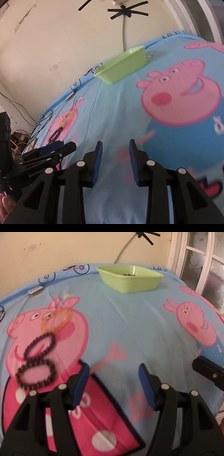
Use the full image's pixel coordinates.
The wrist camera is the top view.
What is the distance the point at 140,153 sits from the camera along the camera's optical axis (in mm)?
91

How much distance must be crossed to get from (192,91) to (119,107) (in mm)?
130

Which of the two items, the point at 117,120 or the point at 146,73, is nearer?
the point at 117,120

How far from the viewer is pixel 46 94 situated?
63.9cm

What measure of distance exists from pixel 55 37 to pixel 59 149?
0.61 m

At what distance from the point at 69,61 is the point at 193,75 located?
58.7 centimetres

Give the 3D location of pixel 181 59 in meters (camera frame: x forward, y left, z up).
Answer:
(0.190, -0.162, 0.127)

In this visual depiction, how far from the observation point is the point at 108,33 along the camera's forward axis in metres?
0.43

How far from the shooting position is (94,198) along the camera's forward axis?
96 millimetres

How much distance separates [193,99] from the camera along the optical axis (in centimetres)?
11.0

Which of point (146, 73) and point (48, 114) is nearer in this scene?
point (146, 73)

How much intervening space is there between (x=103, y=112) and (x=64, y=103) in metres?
0.42

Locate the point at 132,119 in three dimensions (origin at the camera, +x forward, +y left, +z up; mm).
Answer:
(155, -30, -11)

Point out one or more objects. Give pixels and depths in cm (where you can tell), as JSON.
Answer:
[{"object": "cloth", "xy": [118, 112], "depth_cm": 18.7}, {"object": "tray", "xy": [123, 67], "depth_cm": 26.6}, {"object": "bracelets", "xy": [59, 129]}]

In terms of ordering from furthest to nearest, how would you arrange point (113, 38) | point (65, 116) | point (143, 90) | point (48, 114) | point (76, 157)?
point (48, 114), point (113, 38), point (65, 116), point (143, 90), point (76, 157)

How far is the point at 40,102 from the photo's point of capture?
67.5 cm

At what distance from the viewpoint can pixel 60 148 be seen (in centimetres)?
15.2

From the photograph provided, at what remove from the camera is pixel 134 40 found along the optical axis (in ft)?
1.47
